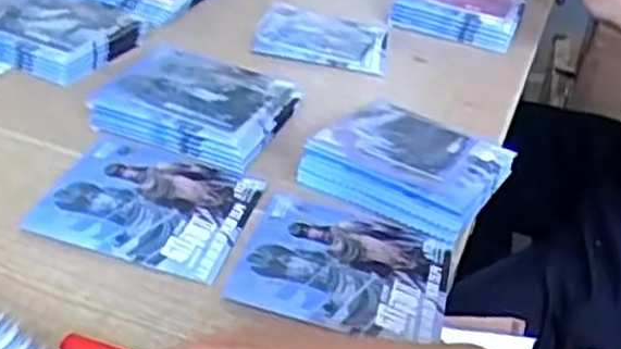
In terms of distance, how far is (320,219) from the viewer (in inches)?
24.32

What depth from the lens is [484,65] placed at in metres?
0.98

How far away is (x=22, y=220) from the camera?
22.13 inches

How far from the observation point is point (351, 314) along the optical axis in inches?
20.64

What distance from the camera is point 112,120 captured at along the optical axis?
682mm

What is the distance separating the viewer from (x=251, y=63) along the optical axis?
88.8 centimetres

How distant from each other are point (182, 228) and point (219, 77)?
0.21m

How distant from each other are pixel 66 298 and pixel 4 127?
229 mm

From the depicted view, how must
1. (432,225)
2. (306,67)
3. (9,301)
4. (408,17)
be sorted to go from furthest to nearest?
(408,17) → (306,67) → (432,225) → (9,301)

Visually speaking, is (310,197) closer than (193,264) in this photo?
No

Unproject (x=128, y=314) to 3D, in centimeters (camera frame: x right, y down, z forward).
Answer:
(-11.0, 8.5, 51.0)

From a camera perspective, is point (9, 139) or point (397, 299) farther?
point (9, 139)

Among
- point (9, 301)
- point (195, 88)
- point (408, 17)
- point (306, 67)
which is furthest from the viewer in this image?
point (408, 17)

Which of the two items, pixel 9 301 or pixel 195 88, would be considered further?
pixel 195 88

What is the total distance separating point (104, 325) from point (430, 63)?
0.57 m

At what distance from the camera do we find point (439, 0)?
103.7 centimetres

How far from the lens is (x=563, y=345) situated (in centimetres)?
87.1

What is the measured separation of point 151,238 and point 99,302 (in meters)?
0.07

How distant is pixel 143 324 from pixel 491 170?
312 mm

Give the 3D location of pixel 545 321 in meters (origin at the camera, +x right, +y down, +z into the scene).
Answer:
(0.241, 0.151, 0.877)

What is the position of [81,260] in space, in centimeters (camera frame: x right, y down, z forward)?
(-14.7, 5.5, 54.2)

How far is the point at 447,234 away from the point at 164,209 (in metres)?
0.20

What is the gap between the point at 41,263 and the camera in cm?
53.5
